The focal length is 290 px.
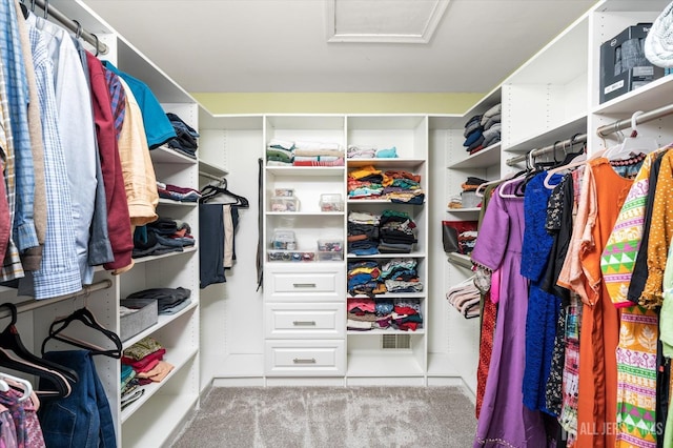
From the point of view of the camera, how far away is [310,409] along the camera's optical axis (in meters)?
1.93

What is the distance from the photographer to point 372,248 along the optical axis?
221 cm

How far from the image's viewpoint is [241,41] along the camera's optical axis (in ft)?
6.01

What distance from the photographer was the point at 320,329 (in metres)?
2.16

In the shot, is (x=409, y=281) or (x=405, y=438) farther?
(x=409, y=281)

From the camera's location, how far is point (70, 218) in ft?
2.37

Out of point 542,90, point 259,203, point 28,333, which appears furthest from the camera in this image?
point 259,203

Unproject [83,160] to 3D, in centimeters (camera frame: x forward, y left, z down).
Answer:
(80, 69, -17)

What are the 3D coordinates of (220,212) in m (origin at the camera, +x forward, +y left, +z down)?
(2.11, 0.84, -0.08)

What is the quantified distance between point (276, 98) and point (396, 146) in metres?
1.12

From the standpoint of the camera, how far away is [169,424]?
5.54ft

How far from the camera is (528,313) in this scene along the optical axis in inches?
45.1

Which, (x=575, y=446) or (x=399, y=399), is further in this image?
(x=399, y=399)

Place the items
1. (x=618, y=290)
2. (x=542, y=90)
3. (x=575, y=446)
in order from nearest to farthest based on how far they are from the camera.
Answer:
(x=618, y=290) < (x=575, y=446) < (x=542, y=90)

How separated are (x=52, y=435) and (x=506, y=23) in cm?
277

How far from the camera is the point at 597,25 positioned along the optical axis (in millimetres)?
1070

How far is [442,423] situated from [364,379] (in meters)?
0.60

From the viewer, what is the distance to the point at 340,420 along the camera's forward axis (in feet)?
6.01

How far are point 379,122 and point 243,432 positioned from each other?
231cm

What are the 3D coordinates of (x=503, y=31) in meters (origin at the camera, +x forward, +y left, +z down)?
(1.74, -0.99, -1.14)

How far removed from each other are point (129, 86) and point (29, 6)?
0.32m

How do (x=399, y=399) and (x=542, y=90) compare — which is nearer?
(x=542, y=90)

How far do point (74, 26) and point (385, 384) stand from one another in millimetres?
2575
